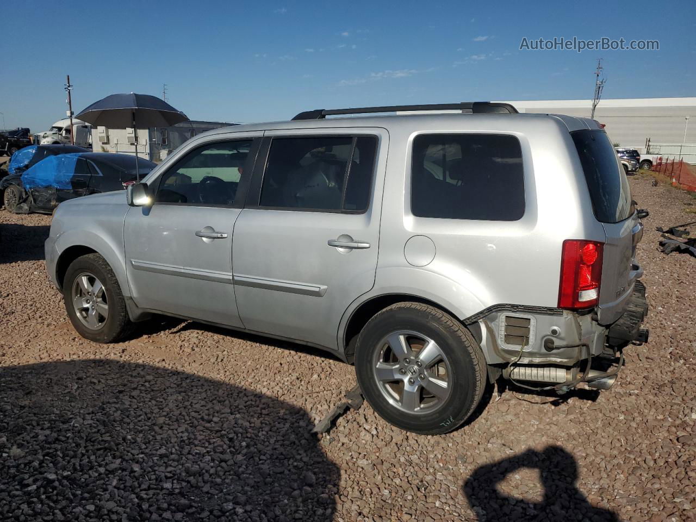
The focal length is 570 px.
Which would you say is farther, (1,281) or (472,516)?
(1,281)

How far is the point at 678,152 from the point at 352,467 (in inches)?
2465

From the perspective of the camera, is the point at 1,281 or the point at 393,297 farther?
the point at 1,281

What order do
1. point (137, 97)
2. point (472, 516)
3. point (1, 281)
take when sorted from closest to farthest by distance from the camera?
point (472, 516), point (1, 281), point (137, 97)

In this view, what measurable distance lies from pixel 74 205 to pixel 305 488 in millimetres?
3517

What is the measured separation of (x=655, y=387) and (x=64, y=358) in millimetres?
4692

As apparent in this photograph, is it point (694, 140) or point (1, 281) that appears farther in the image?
point (694, 140)

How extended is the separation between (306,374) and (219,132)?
2.01m

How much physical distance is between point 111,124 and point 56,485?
10.6m

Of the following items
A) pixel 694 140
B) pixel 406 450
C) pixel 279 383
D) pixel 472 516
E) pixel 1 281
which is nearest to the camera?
pixel 472 516

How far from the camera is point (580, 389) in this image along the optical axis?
4.23 m

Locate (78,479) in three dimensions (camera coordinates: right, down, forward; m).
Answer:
(-1.43, 1.16, 3.01)

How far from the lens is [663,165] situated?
41406mm

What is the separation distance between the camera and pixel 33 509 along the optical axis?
2760 mm

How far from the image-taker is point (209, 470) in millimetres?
3174

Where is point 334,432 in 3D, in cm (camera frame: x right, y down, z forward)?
(-9, 109, 363)

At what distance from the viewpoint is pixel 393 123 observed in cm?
362

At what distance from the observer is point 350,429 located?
3658 millimetres

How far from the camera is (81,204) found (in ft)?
16.7

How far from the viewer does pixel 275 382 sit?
4.36 m

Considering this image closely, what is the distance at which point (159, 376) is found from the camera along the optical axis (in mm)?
4418

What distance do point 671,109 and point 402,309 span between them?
81.5m

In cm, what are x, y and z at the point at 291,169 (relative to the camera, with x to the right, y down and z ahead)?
(-40, -65, 403)
